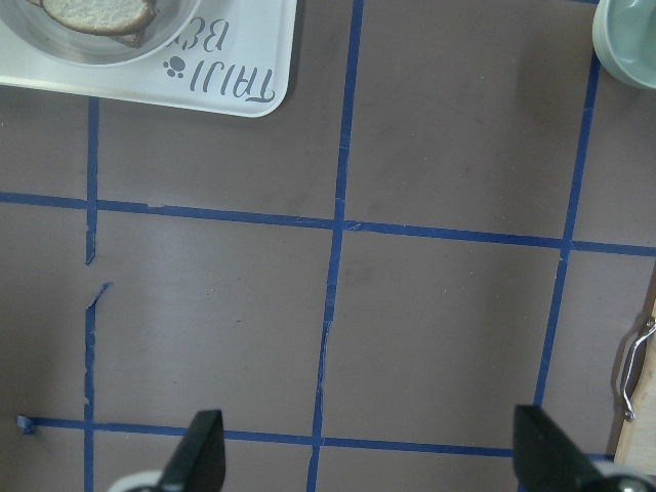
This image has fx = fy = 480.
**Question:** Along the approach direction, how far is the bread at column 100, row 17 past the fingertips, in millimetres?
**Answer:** Around 273 millimetres

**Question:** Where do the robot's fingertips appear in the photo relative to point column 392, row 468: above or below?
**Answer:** Above

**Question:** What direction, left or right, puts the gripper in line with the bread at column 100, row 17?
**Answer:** Left

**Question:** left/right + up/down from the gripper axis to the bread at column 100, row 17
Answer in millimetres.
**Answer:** Left 210 millimetres / up 225 millimetres

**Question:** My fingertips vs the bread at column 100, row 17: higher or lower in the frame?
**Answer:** Lower

